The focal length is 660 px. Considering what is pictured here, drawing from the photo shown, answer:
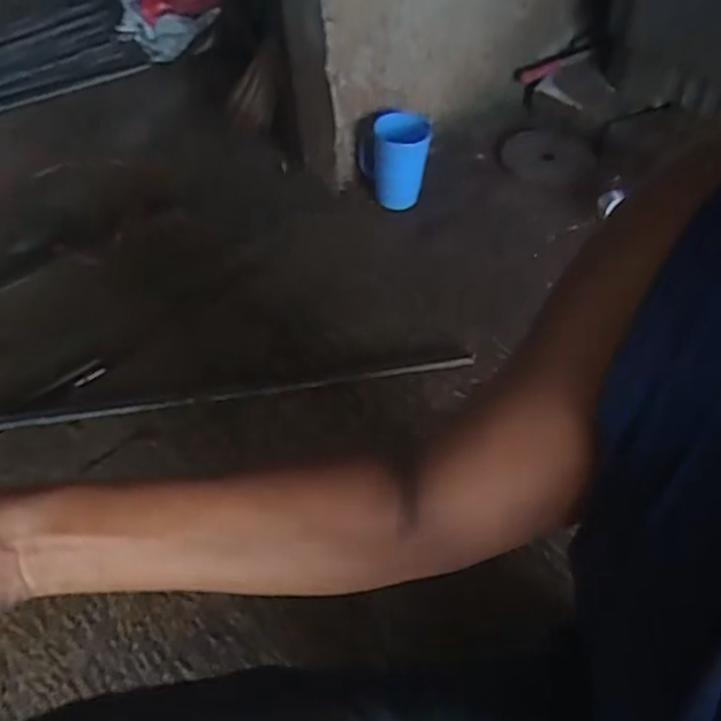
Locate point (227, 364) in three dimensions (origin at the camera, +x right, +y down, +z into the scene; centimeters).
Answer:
(-20.2, 0.6, 100.6)

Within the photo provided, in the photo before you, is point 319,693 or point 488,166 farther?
point 488,166

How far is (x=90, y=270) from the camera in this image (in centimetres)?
119.2

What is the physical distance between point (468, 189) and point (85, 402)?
75.0 cm

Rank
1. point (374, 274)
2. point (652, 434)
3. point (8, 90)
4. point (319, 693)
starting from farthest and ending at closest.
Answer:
point (8, 90) > point (374, 274) > point (319, 693) > point (652, 434)

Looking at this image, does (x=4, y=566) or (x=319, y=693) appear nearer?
(x=4, y=566)

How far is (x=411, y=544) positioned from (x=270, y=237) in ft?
3.039

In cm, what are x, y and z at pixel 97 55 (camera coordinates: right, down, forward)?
(-77.8, -90.1, 196.0)

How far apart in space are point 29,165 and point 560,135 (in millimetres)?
1070

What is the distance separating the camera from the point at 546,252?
1.158m

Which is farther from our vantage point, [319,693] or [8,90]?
[8,90]

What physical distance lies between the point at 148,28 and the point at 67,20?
271 millimetres

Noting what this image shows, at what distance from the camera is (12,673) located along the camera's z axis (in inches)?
30.93

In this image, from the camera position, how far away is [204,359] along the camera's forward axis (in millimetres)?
1007

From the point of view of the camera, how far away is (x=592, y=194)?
121.6cm

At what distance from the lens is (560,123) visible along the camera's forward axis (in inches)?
52.03

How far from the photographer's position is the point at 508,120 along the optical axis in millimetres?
1304

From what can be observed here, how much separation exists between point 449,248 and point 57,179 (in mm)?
791

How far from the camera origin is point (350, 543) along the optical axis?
39.5 cm

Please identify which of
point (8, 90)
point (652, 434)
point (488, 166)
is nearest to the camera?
point (652, 434)

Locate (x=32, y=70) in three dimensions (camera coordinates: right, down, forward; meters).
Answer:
(-0.934, -0.826, 1.892)

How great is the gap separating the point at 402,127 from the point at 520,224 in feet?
0.897

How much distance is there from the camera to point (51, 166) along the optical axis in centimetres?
135.1
